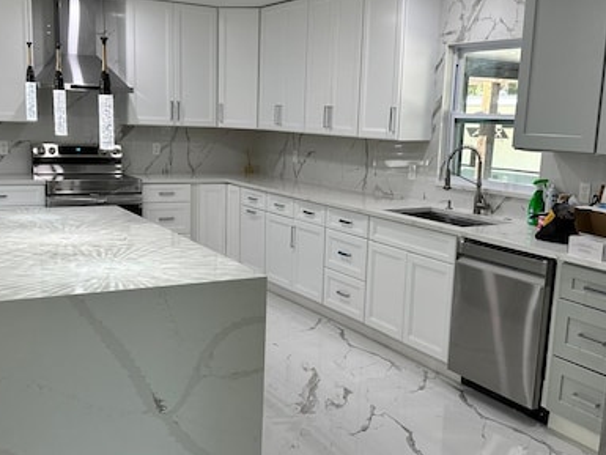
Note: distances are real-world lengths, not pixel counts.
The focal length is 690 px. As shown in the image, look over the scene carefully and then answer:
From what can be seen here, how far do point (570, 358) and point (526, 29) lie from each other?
1.71 m

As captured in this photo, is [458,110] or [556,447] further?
[458,110]

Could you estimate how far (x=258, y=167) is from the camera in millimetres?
6791

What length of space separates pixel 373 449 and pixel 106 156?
3.97m

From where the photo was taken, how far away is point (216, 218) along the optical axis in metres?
5.98

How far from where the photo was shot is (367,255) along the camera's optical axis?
4.38 metres

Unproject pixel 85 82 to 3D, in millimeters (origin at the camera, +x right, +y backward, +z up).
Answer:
(-1691, -5381, 1127)

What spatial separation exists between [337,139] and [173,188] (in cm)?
143

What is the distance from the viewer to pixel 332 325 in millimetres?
4800

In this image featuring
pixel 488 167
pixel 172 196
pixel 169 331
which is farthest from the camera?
pixel 172 196

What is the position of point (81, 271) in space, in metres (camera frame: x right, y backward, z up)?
(-0.78, -2.42, -0.16)

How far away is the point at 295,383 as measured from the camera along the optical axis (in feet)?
12.1

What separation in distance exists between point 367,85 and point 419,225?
132cm

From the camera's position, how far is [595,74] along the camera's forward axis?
10.8 feet

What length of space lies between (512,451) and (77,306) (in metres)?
2.00

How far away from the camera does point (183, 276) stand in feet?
7.89

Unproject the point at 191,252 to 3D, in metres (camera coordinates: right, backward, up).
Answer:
(-0.45, -2.79, -0.10)

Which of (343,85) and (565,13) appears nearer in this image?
(565,13)

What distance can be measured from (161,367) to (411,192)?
2952mm

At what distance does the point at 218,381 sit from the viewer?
2.42 metres

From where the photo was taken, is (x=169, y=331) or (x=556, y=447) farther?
(x=556, y=447)

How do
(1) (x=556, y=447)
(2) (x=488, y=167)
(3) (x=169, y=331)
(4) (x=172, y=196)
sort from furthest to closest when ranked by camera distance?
(4) (x=172, y=196), (2) (x=488, y=167), (1) (x=556, y=447), (3) (x=169, y=331)

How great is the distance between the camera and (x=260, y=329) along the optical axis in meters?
2.45
